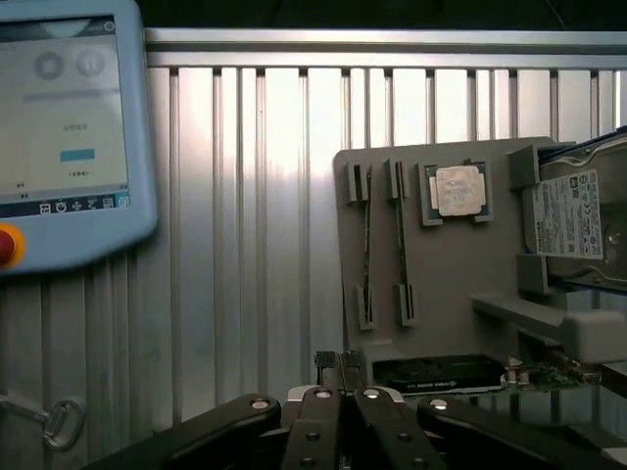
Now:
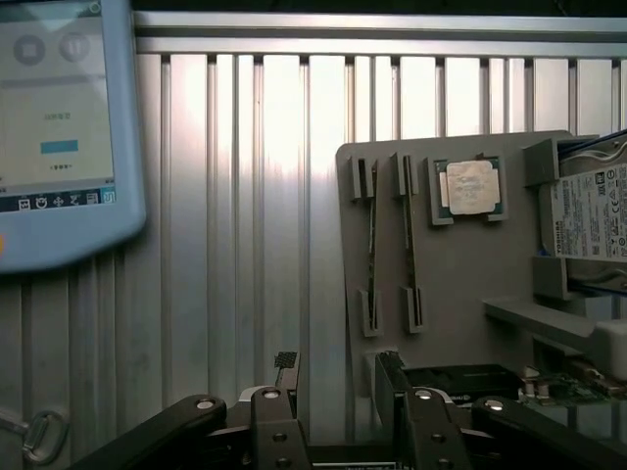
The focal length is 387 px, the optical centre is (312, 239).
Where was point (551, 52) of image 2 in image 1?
[534, 63]
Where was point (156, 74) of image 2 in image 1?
[165, 87]
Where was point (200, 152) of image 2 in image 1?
[206, 159]
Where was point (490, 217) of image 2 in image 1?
[477, 218]
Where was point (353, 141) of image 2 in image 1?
[349, 147]
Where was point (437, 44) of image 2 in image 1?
[427, 57]
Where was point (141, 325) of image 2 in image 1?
[152, 320]
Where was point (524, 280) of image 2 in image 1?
[509, 276]
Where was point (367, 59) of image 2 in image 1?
[362, 71]
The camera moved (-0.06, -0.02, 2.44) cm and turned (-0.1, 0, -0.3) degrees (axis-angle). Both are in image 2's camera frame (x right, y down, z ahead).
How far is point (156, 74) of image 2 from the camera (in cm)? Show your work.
Match in image 1: (165, 87)
Lens distortion: small
With the camera's turn undone = (165, 87) rotated by (0.1, 0, 0.3) degrees = (166, 85)
Disparity in y = 85 - 74 = 11 px
Pixels from centre = 85 - 239 = -154 px
Depth = (focal length * move down - pixels from centre * move ahead) / disparity = (387 * (-0.02) - (-154) * 2.44) / 11 = (-7.74 - (-375.76)) / 11 = 368.02 / 11 = 33.5 cm
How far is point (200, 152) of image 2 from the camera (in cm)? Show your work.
Match in image 1: (206, 159)
Lens distortion: small
With the camera's turn undone = (206, 159) rotated by (0.1, 0, 0.3) degrees = (206, 158)
Disparity in x = 206 - 200 = 6 px, too small to triangulate
Depth ~ 33.1 cm
